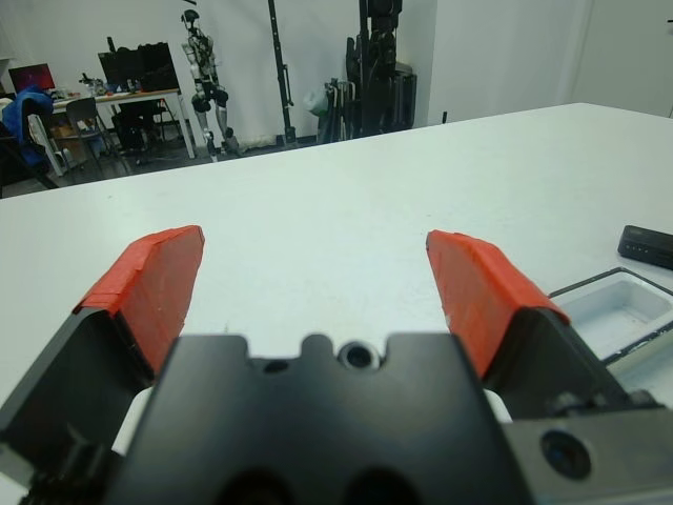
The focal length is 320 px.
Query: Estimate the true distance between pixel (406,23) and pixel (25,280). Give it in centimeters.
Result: 272.5 centimeters
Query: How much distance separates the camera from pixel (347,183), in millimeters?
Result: 432 millimeters
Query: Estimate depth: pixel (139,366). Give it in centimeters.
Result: 8.2 centimeters
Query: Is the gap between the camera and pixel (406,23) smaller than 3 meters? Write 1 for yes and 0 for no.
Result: 1
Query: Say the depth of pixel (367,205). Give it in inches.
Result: 14.5 inches
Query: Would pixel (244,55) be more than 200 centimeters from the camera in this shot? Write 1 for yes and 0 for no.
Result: 1
